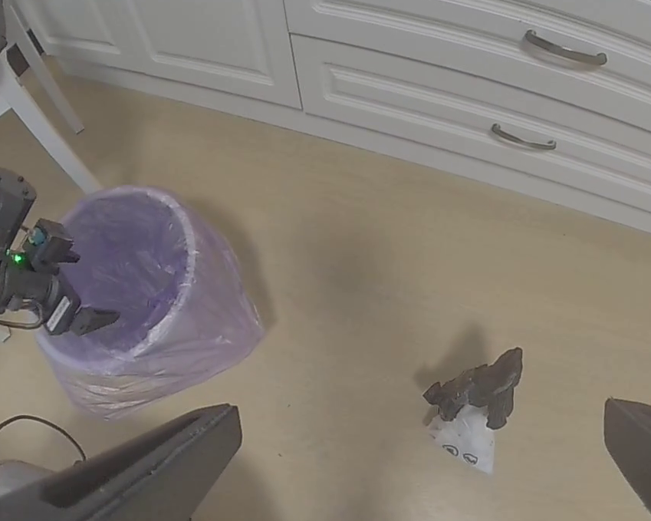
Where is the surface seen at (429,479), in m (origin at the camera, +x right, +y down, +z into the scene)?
(0.137, 0.322, 0.532)

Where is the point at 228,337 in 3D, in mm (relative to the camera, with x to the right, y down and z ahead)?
(-117, 92, 482)

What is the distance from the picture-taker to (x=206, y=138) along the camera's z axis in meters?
0.836

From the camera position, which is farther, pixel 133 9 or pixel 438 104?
pixel 133 9

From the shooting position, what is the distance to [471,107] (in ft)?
1.827

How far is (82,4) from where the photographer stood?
0.687 metres

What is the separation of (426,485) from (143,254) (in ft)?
1.701

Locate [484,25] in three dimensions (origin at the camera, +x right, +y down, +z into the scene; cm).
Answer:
(18.9, -29.3, 41.5)

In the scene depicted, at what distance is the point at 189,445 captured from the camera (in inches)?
3.01

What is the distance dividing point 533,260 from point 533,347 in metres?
0.161

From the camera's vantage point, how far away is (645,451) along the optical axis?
0.066 meters

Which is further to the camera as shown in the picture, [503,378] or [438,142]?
[438,142]

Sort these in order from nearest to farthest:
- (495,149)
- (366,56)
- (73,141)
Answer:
(366,56), (495,149), (73,141)

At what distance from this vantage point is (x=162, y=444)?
7.2cm

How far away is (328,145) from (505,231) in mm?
392

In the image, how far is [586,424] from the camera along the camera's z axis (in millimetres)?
525

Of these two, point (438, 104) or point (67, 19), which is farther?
point (67, 19)

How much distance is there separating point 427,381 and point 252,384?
10.57 inches

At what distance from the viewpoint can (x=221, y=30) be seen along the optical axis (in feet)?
2.038

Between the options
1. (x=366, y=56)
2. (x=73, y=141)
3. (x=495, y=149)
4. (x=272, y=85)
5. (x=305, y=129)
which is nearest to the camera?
(x=366, y=56)

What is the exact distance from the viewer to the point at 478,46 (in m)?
0.448

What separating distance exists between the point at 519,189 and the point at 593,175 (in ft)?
0.491

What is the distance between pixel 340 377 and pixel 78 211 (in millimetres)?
433
